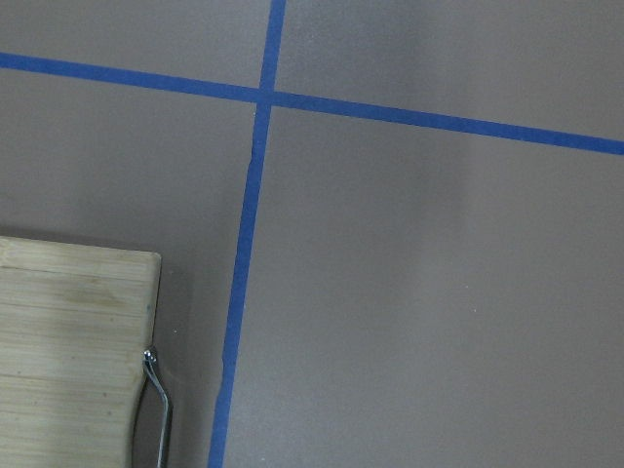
What is the distance between the camera and the point at [215, 192]?
a: 0.143 m
b: 0.313 m
-> b
Could you tell me how far apart the point at [247, 312] and the metal utensil handle at [166, 422] really are?
a: 0.043 m
b: 0.090 m
c: 0.190 m
d: 0.401 m
-> b
From this vantage point, how far off is the metal utensil handle at [166, 422]?
a: 0.458 m
b: 0.302 m
c: 1.050 m
d: 0.693 m
-> b
